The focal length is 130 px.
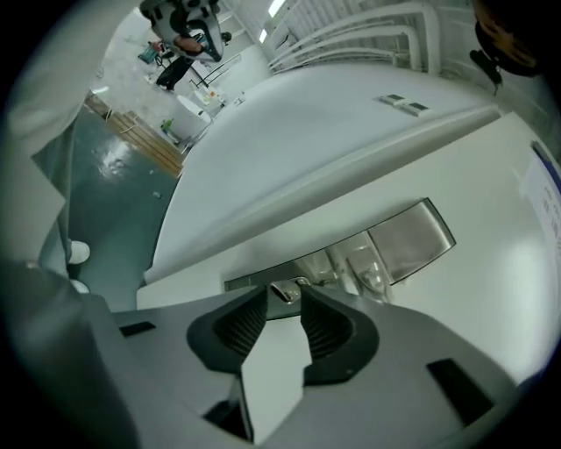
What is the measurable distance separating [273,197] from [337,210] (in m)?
0.20

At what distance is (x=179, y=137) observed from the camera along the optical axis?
1651 mm

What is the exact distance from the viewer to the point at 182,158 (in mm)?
1478

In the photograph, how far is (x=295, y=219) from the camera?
19.6cm

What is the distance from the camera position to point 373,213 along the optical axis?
0.490 ft

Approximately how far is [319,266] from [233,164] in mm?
589

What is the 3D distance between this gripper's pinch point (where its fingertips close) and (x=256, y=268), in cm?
9.4

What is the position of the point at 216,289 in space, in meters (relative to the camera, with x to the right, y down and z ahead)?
(-0.116, 0.124, 0.212)

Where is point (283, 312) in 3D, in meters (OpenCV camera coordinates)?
(0.003, 0.118, 0.153)

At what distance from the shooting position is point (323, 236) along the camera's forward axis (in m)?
0.17

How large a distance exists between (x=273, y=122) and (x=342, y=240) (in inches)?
28.85

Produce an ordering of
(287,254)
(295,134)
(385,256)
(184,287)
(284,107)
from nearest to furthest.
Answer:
(385,256) → (287,254) → (184,287) → (295,134) → (284,107)

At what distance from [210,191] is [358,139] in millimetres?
596

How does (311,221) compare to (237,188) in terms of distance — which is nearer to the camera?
(311,221)

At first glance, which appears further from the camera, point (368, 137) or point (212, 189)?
point (212, 189)

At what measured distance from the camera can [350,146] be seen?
305mm

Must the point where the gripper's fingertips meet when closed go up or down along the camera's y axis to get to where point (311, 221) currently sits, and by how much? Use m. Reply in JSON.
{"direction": "up", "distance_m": 0.053}

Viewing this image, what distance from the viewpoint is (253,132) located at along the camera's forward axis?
0.66 metres

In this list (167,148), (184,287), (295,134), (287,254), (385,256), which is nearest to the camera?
(385,256)

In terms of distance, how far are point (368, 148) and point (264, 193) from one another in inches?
11.83

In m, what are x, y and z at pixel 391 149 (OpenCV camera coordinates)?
(0.256, -0.168, 0.233)

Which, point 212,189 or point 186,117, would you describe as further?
point 186,117

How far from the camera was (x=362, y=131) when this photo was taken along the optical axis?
0.31 meters

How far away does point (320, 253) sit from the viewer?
6.11 inches

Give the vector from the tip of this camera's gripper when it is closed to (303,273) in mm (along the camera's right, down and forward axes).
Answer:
(35, 10, 49)

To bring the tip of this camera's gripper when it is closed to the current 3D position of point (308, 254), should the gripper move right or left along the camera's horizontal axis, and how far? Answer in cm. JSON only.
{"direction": "right", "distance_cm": 4.2}

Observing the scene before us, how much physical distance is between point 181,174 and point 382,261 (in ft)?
5.33
